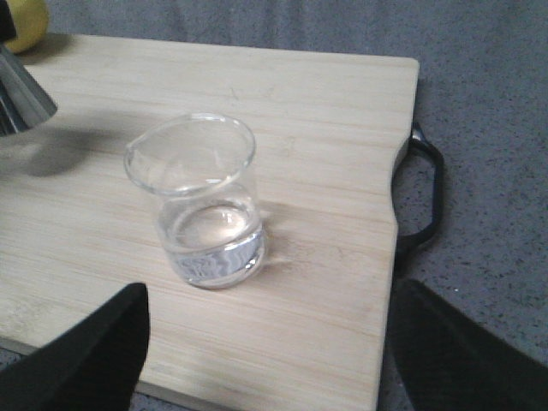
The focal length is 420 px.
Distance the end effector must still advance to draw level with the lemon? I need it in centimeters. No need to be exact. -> 28
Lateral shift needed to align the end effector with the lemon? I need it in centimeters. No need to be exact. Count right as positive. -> -20
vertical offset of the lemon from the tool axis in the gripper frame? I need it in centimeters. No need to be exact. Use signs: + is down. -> -8
